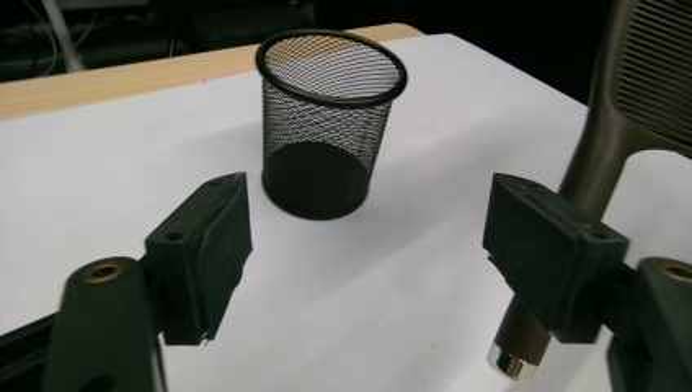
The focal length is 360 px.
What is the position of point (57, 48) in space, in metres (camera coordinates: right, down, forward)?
(-1.216, -0.624, 1.483)

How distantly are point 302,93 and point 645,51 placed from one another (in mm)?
148

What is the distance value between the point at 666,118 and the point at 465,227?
0.473 feet

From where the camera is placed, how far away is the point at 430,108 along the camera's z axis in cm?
38.2

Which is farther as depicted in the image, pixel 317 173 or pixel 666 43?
pixel 317 173

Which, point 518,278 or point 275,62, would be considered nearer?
point 518,278

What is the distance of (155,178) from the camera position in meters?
0.256

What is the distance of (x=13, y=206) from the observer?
0.723ft

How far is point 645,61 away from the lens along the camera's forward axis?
0.142 m

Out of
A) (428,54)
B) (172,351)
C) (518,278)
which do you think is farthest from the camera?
(428,54)

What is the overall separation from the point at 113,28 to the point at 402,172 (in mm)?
1983

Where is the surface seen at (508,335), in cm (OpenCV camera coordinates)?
(6.6, 5.7, 14.4)

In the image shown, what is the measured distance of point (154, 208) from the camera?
0.777ft

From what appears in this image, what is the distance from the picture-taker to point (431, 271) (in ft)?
0.775

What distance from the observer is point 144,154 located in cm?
27.0

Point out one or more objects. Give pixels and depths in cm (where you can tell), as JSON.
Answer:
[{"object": "mesh cup", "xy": [330, 123]}, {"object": "comb handle", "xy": [591, 159], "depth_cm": 14.2}]

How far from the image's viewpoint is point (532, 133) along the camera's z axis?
0.383m

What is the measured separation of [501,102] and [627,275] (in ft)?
1.296
